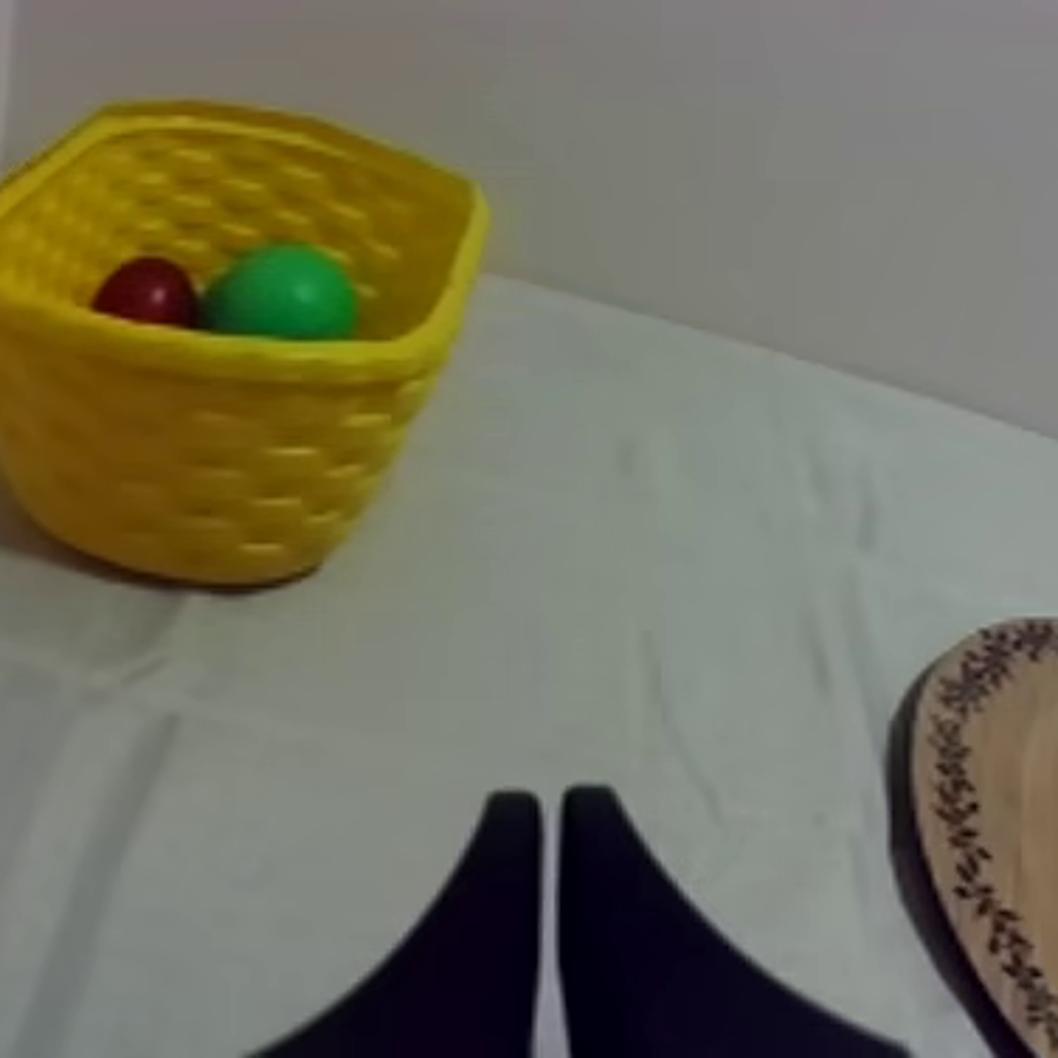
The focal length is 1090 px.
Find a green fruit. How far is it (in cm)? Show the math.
Pixel: (279, 296)
Opposite edges: (204, 292), (353, 292)
Apparent size = 353 - 204 = 149 px
Actual size ≈ 6.6 cm
Depth = focal length · actual size / apparent size = 1090 · 6.6 / 149 = 48.3 cm
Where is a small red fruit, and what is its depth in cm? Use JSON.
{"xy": [142, 288], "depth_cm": 43.4}
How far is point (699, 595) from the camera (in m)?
0.45
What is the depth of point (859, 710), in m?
0.41
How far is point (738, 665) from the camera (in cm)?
42.1
